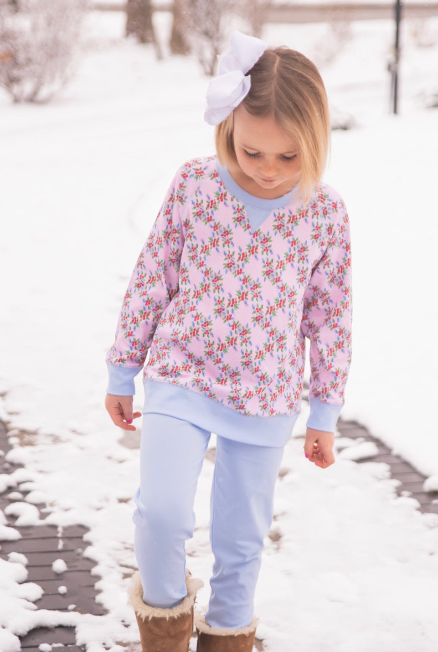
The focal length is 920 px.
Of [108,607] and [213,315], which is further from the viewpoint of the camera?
[108,607]

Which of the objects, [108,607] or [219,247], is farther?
[108,607]

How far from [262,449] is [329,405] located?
20cm

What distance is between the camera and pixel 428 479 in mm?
3266

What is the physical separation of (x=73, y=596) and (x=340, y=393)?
1030mm

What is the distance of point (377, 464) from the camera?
339 cm

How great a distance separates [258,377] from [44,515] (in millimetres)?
1351

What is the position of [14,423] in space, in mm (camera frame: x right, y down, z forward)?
(-790, 375, 3599)

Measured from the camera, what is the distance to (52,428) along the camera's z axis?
11.7ft

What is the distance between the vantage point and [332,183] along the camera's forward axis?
7220mm

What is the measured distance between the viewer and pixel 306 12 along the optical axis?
15660 mm

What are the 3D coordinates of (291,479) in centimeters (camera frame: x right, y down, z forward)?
(26, 54, 325)

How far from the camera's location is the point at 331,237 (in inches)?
75.1

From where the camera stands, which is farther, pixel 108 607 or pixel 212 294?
pixel 108 607

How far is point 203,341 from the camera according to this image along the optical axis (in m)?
1.86

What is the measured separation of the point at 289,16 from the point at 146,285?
1462 centimetres

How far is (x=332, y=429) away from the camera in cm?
202

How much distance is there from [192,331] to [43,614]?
1.01 meters

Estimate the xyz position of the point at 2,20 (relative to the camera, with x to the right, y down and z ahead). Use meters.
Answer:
(-2.46, -3.46, 10.44)

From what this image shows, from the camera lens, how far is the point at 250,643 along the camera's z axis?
2.03 metres

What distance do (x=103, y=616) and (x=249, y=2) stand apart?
1185 cm
